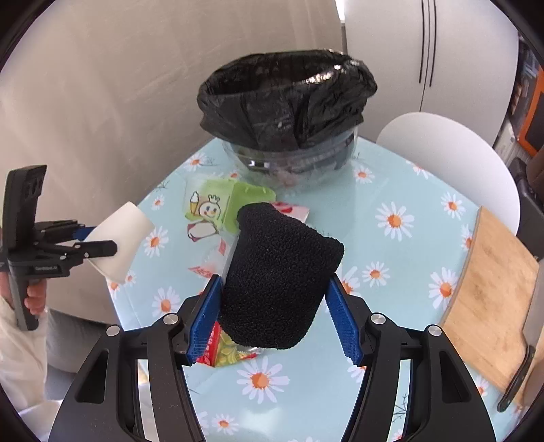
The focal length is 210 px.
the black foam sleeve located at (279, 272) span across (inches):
2.1
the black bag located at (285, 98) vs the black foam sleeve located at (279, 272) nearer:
black foam sleeve
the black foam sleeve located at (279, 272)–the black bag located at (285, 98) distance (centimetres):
16.8
